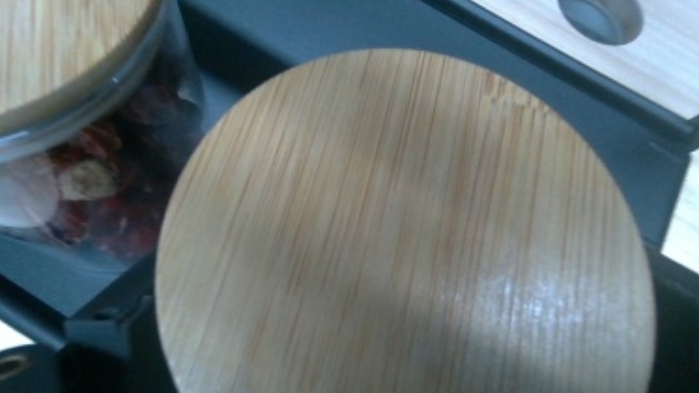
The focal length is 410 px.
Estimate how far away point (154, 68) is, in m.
0.073
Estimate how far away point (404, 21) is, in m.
0.181
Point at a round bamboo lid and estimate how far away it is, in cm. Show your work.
Pixel: (406, 246)
Edge pixels: (159, 245), (641, 245)
Span in pixels = 641 - 159 = 482 px
True span ~ 6.2 cm
Depth = focal length * true span / span in pixels = 410 * 6.2 / 482 = 5.3 cm
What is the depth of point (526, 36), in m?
0.182
